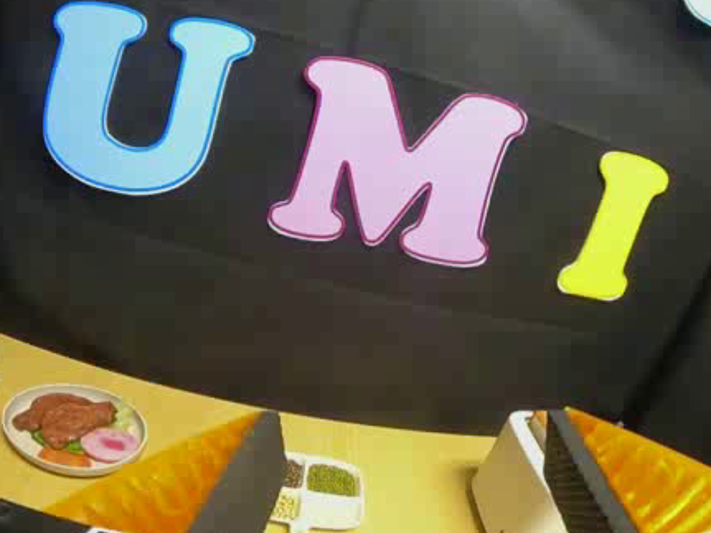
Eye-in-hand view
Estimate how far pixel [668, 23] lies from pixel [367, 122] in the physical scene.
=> They're about 66.4 centimeters apart.
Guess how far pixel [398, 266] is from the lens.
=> It's roughly 89.7 centimeters from the lens.
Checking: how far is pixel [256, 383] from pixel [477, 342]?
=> Around 40.2 centimeters, point to point.
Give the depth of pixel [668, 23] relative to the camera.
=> The camera is 83.9 centimeters from pixel [668, 23].
